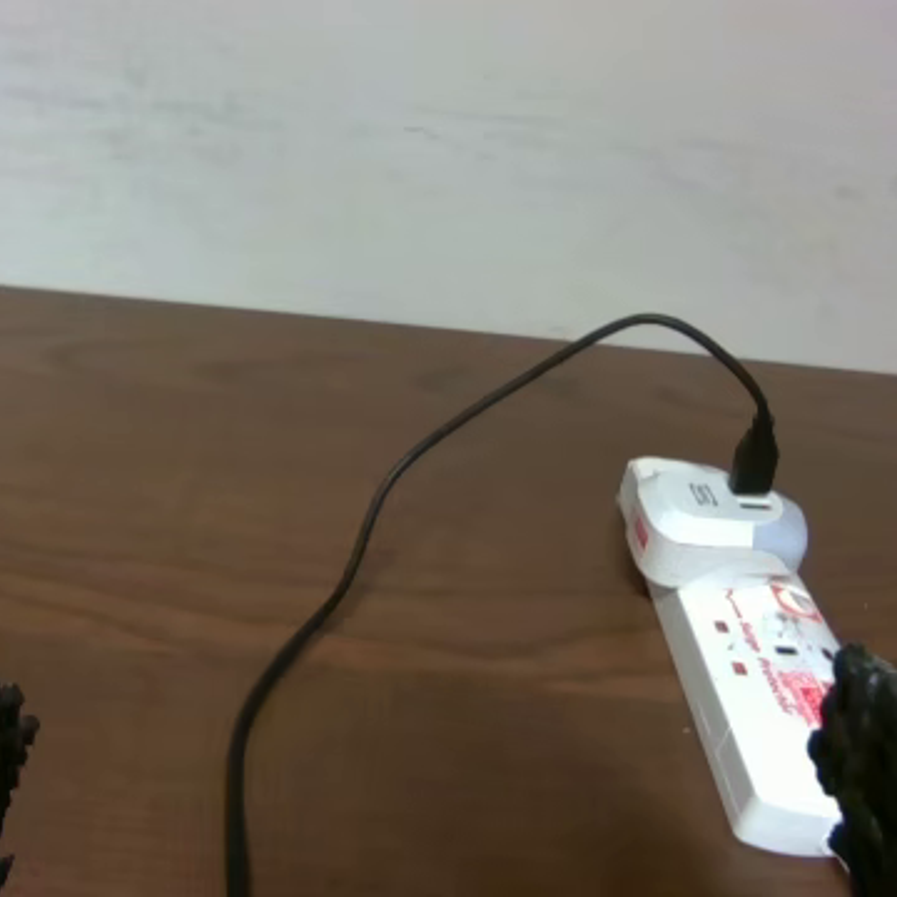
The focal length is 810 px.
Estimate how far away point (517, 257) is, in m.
0.592
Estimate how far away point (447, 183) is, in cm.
56.6
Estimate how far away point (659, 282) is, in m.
0.597
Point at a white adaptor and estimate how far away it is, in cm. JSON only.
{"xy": [716, 539], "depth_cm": 32.9}
